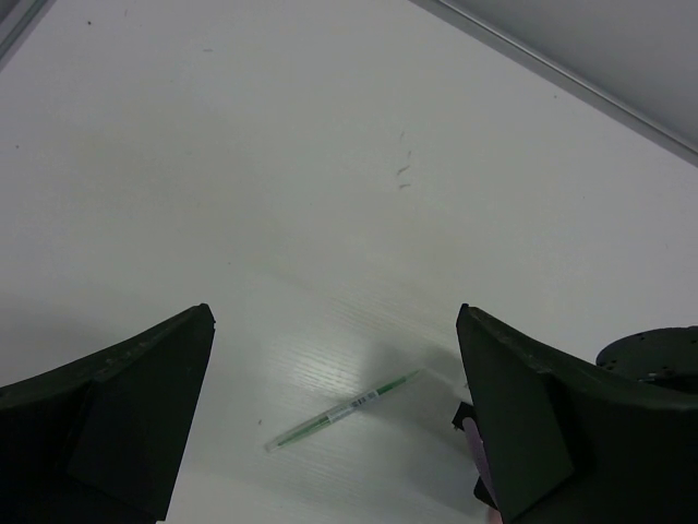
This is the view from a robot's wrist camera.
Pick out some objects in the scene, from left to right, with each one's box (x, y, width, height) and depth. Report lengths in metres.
green pen: [265, 369, 156, 83]; 0.361 m
black round object: [595, 326, 103, 68]; 0.205 m

